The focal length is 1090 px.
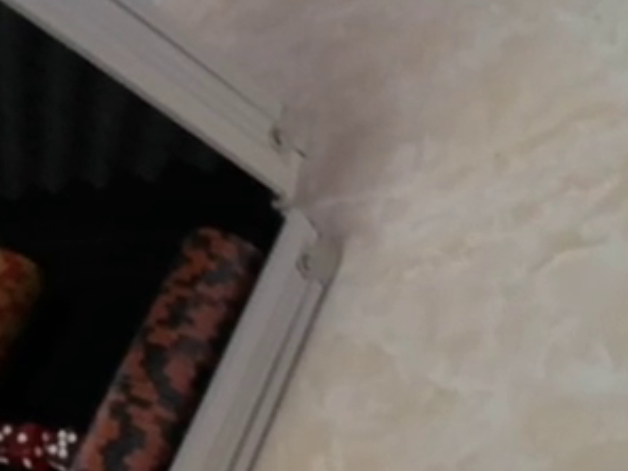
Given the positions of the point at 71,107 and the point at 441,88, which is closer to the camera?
the point at 71,107

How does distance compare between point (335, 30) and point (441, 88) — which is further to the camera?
point (335, 30)

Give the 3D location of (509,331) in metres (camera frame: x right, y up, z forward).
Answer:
(0.064, -0.031, 0.354)

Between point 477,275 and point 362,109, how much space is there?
5.06 inches

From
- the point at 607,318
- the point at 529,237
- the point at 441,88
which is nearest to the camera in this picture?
the point at 607,318

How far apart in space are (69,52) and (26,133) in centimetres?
7.9

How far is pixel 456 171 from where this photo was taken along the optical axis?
1.374 ft

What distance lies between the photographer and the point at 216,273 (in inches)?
15.52

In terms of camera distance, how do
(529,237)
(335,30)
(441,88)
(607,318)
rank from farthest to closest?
(335,30), (441,88), (529,237), (607,318)

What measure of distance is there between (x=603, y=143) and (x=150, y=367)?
0.179 meters

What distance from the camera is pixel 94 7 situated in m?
0.332

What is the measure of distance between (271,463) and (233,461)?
0.014 metres

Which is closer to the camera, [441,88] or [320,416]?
[320,416]

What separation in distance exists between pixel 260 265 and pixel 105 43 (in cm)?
10.7

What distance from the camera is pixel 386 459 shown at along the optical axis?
0.347m

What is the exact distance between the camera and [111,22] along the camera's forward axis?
0.337 metres

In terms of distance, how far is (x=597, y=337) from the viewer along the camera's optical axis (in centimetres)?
33.2

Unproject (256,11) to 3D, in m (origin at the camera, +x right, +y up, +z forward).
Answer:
(-0.031, 0.124, 0.597)

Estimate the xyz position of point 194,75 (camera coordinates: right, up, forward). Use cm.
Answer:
(-4.0, 5.4, 36.5)

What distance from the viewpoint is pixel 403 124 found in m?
0.457

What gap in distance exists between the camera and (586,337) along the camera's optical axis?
13.14 inches

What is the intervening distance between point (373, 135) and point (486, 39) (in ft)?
0.208

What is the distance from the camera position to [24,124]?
1.349 feet
